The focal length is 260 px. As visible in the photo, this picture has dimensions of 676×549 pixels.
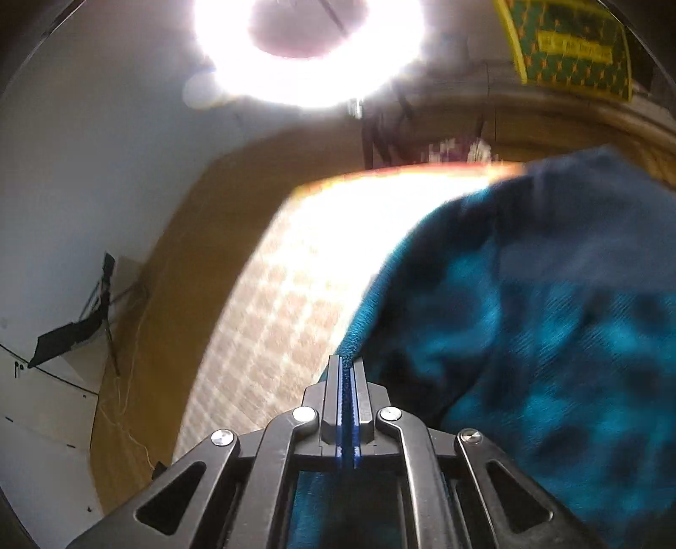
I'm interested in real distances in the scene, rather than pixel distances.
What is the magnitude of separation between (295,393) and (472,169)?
282 millimetres

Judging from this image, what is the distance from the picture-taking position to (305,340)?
23.4 cm

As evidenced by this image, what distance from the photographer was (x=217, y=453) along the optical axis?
0.052m

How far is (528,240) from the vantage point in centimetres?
15.3

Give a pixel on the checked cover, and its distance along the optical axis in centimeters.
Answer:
(287, 304), 26.8 centimeters

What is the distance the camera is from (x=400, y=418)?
0.234ft

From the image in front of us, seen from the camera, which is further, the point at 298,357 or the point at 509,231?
the point at 298,357

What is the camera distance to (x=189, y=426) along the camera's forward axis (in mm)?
264

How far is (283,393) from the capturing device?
215 mm

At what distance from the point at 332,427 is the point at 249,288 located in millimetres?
276

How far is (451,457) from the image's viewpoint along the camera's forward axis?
56 mm

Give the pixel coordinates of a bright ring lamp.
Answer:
(309, 46)

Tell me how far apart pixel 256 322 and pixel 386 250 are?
16.0 cm

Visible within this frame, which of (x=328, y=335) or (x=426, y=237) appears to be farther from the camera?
(x=328, y=335)

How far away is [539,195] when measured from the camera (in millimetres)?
143

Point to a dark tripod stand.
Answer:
[84,321]

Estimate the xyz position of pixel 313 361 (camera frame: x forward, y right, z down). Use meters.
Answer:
(0.216, -0.021, 0.075)

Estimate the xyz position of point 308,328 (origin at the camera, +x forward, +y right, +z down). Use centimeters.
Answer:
(23.8, -2.8, 5.0)

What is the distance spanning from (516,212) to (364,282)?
0.465ft

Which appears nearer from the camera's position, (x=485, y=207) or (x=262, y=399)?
(x=485, y=207)
